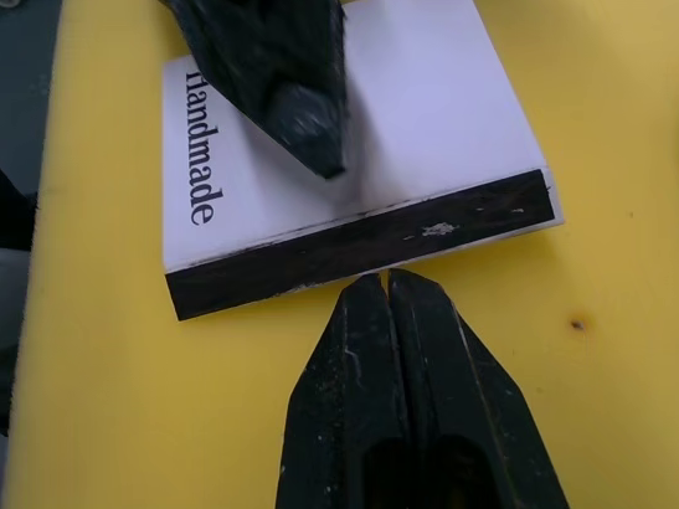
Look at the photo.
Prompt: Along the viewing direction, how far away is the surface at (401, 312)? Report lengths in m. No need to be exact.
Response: I'd estimate 0.08m.

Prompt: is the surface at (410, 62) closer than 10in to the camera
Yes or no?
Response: Yes

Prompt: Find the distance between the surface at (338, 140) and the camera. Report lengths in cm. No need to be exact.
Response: Somewhere near 9cm.

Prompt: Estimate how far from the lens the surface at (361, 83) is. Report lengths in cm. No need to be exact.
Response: I'd say 12cm.

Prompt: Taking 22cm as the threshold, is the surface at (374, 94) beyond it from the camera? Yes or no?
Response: No

